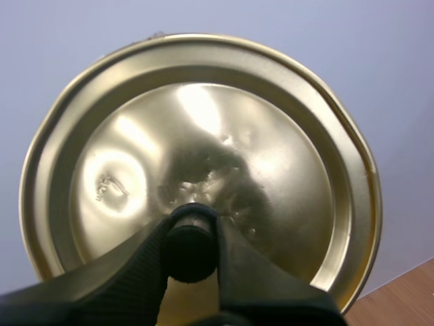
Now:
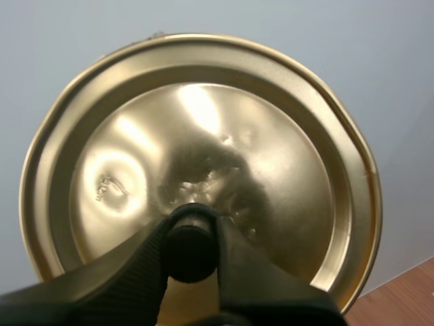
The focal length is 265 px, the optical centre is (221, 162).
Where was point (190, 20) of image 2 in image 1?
[190, 20]
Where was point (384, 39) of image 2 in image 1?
[385, 39]
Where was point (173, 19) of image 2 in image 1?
[172, 19]
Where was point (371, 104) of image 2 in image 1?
[372, 104]
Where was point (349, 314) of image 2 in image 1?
[349, 314]
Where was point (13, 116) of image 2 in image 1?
[12, 117]
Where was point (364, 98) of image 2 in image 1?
[365, 99]
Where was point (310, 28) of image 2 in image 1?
[310, 28]
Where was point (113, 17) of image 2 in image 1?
[112, 17]
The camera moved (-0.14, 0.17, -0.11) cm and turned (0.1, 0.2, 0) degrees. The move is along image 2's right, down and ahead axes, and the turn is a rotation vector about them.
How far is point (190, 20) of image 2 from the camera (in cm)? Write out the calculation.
Same point in image 1: (190, 20)
Lens distortion: small
With the camera's turn undone = (190, 20) rotated by (-0.1, -0.2, 0) degrees = (189, 21)
Parallax in x = 189 − 190 = -1 px, too small to triangulate
Depth by eye ≈ 30.6 cm
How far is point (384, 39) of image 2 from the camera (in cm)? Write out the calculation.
Same point in image 1: (385, 39)
Lens distortion: small
With the camera's turn undone = (385, 39) rotated by (-0.1, -0.2, 0) degrees = (384, 40)
Parallax in y = 40 − 39 = 1 px, too small to triangulate
Depth by eye ≈ 36.0 cm
